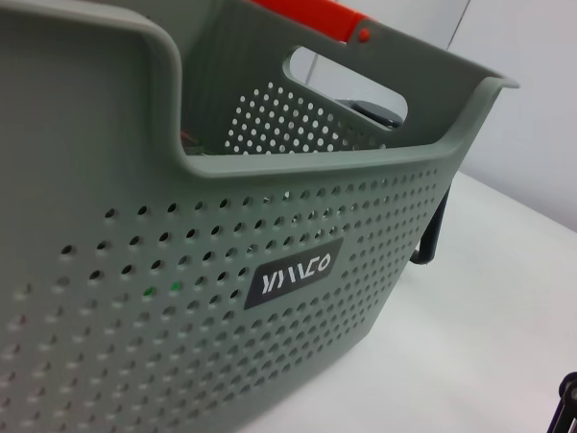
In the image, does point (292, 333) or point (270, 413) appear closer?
point (292, 333)

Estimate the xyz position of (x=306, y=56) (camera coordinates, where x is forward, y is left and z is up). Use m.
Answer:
(0.617, -0.019, 0.169)

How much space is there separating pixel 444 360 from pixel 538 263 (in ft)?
0.991

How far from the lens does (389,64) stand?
0.400 metres

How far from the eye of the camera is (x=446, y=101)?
14.75 inches

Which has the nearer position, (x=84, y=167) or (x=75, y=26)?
(x=75, y=26)

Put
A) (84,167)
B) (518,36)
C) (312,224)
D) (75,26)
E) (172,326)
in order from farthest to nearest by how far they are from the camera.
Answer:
(518,36) → (312,224) → (172,326) → (84,167) → (75,26)

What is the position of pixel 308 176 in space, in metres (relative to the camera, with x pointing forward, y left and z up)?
(0.211, -0.007, 0.015)

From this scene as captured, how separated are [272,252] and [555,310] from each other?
0.438 metres

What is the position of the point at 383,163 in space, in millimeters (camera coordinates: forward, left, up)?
(236, -38, 21)

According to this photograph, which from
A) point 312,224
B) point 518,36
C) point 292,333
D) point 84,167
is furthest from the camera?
point 518,36

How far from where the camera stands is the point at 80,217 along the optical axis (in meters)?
0.150

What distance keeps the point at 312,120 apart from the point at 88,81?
327mm

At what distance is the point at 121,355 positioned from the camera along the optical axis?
19.1cm

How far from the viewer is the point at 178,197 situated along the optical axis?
0.170 meters

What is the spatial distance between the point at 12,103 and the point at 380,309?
297 mm

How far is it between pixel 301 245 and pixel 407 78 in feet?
0.664

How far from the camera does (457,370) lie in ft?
1.365

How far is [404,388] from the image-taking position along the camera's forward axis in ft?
1.233

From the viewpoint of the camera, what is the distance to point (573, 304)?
1.950 feet

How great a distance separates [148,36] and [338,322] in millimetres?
220

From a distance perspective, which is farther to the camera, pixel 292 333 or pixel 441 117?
pixel 441 117

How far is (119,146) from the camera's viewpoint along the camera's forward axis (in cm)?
14.6
